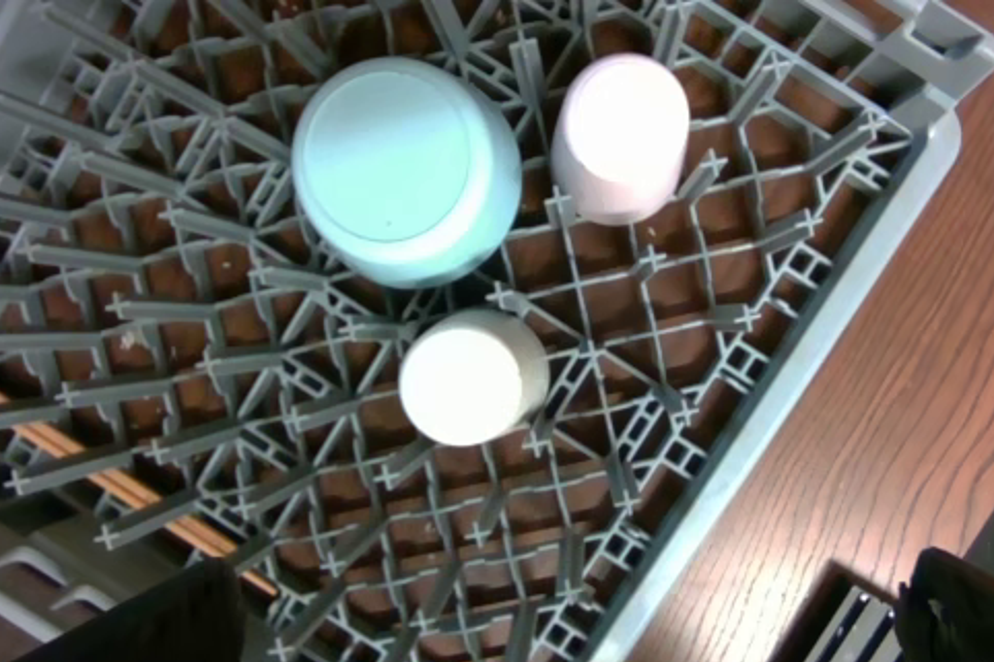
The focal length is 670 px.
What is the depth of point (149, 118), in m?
0.41
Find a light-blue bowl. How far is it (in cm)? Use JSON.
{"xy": [407, 170], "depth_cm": 31.9}
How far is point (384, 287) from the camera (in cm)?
40.6
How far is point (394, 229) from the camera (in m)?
0.32
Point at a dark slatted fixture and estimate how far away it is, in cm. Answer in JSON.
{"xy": [877, 660], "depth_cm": 41.4}
